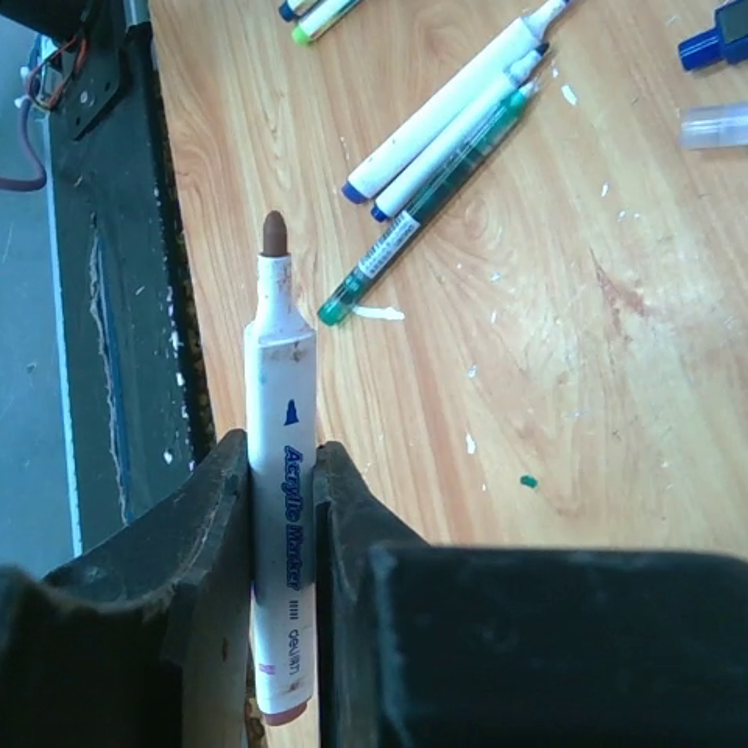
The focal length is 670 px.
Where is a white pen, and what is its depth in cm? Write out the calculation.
Location: (279, 335)
Edges: (251, 469), (313, 467)
Span in the image = √((313 − 251)² + (469 − 467)²) = 62 px
True span ≈ 1.1 cm
Distance = focal length × true span ÷ span in the image = 670 × 1.1 ÷ 62 = 11.9 cm
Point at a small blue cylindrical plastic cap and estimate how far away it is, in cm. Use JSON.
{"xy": [702, 47], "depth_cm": 19.2}
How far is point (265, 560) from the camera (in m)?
0.116
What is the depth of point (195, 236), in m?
0.371
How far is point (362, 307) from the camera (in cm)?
28.2
